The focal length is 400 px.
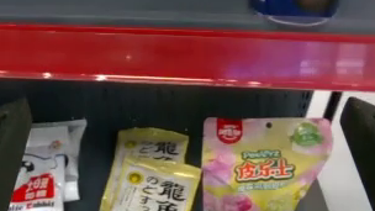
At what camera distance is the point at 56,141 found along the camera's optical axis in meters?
0.70

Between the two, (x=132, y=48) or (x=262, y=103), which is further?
(x=262, y=103)

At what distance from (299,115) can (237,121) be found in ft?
0.86

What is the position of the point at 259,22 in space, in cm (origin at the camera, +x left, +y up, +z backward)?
(-5.1, 5.8, -29.6)

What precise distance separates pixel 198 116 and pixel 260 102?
11.8cm

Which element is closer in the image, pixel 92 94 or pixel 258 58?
pixel 258 58

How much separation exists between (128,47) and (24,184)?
448 mm

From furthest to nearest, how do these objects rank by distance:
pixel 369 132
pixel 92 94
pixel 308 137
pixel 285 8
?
pixel 92 94 > pixel 308 137 > pixel 285 8 > pixel 369 132

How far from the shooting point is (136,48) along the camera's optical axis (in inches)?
11.63

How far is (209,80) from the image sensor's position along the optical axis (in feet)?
0.99

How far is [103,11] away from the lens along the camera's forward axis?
30.3cm

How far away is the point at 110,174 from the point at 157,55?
1.492 feet

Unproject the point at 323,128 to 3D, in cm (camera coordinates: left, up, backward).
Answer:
(-17.8, -3.2, -55.0)

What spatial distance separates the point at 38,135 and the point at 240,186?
0.37m

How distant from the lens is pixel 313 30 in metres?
0.30

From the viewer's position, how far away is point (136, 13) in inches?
11.91

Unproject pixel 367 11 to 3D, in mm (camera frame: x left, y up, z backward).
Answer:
(-130, 67, -311)

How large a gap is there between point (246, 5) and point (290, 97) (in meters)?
0.47

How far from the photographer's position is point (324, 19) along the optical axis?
0.978ft

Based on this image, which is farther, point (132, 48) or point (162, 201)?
point (162, 201)

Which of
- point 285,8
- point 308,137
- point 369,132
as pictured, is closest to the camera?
point 369,132

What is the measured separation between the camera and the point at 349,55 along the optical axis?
11.81 inches

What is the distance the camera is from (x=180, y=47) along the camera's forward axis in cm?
29.6
